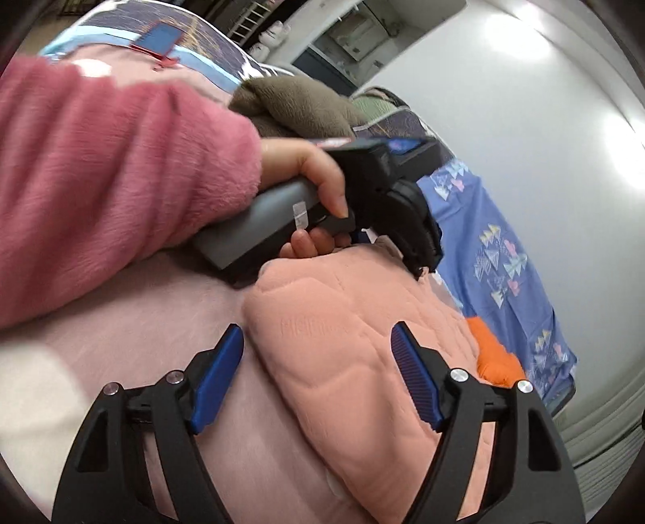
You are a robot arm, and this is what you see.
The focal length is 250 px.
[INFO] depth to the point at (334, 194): 0.165 m
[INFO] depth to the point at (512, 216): 0.996 m
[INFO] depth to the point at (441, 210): 1.044 m
